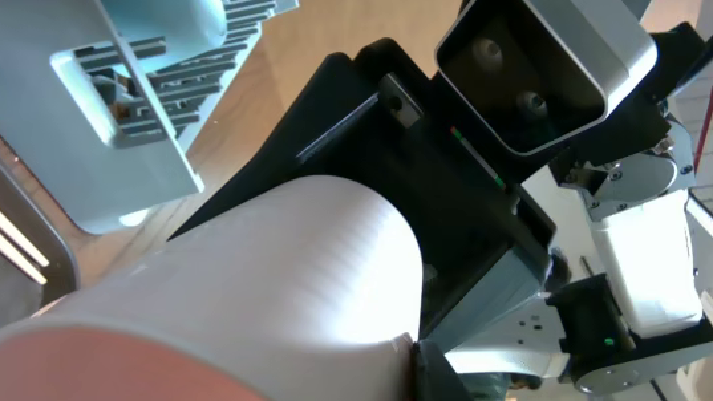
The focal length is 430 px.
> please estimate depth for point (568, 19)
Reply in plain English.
The distance from the camera to point (568, 19) is 9.4 cm.
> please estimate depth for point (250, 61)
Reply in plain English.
The distance from the camera to point (250, 61) is 72.9 cm.
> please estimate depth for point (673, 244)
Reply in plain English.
The distance from the camera to point (673, 244) is 28.5 cm.
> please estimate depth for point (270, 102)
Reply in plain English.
The distance from the camera to point (270, 102) is 79.8 cm.
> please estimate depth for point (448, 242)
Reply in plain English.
The distance from the camera to point (448, 242) is 15.3 cm.
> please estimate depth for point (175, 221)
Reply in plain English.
The distance from the camera to point (175, 221) is 45.0 cm.
